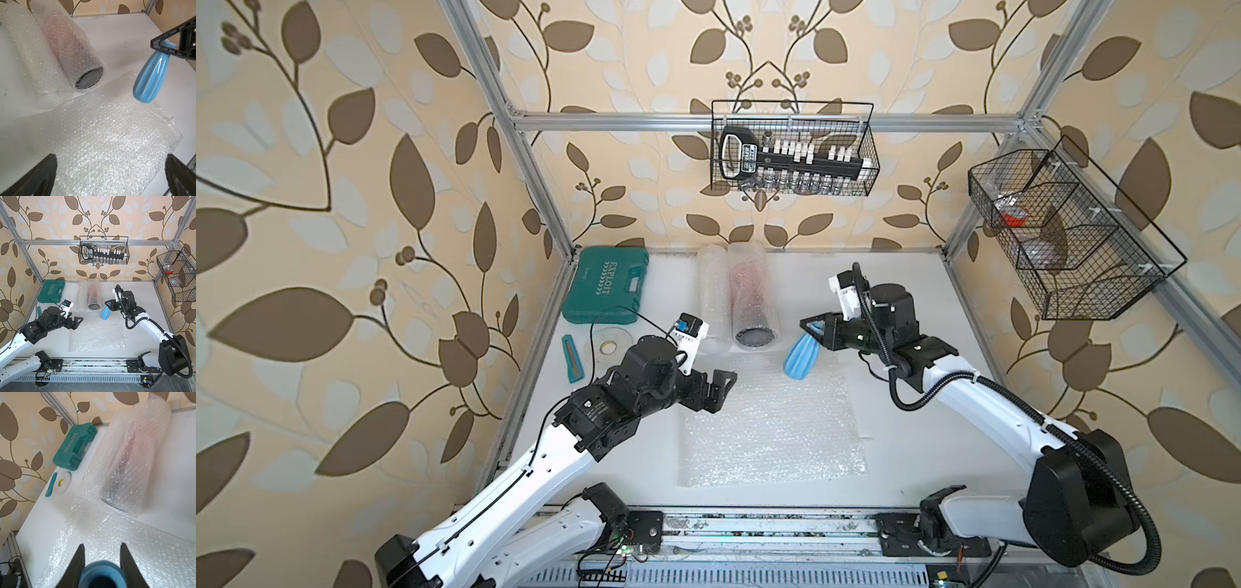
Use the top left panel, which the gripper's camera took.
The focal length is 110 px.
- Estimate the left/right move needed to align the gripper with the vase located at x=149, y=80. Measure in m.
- 0.083 m right
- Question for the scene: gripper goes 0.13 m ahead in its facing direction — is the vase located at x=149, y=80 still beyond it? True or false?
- true
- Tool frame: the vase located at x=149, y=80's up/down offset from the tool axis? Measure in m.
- 0.013 m up
